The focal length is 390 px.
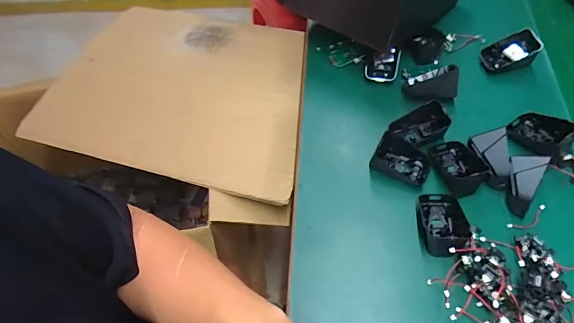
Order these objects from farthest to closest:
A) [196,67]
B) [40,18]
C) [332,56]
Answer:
[40,18] > [196,67] > [332,56]

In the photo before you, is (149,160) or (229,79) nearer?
(149,160)

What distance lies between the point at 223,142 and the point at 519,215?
17.43 inches

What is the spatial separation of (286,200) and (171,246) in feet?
0.765

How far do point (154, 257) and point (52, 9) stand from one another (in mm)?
1340

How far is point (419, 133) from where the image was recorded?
0.502 metres

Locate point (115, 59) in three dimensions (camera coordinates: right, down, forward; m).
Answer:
(-0.326, -0.195, 0.736)

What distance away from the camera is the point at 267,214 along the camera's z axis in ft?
2.006

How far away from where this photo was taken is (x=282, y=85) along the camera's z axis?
713 millimetres

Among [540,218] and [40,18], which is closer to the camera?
[540,218]

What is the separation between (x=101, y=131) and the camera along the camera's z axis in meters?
0.656

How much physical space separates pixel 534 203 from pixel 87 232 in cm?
46.9

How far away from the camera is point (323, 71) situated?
1.920 ft

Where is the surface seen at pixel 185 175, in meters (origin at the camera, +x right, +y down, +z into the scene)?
(-0.165, 0.022, 0.626)

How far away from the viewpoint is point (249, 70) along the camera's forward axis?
733 millimetres

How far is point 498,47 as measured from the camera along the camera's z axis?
0.550m

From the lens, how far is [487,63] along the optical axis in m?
0.553

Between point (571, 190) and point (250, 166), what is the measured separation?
433 millimetres

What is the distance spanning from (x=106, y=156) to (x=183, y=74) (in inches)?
7.98

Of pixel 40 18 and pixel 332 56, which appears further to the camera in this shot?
pixel 40 18

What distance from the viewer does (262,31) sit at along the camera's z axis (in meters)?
0.817

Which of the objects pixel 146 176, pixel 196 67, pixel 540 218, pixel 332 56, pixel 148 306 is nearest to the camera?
pixel 148 306

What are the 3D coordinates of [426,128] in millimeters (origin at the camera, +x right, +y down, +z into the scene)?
(179, -42, 498)
